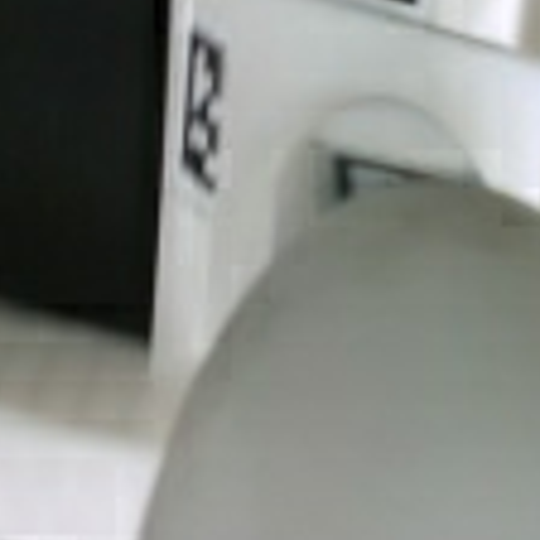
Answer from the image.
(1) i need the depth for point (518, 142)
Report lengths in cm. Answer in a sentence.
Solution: From the lens, point (518, 142) is about 12.4 centimeters away.
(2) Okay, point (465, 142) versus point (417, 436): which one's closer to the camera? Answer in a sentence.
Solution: Of point (465, 142) and point (417, 436), the camera is closer to point (417, 436).
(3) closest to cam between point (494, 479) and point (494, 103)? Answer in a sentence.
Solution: Comparing how far point (494, 479) and point (494, 103) are from the camera, the nearer is point (494, 479).
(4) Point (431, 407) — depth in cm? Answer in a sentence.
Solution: From where the picture was taken, point (431, 407) is about 6.1 centimeters away.
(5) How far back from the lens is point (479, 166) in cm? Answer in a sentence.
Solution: The range from the camera to point (479, 166) is 12.4 centimeters.
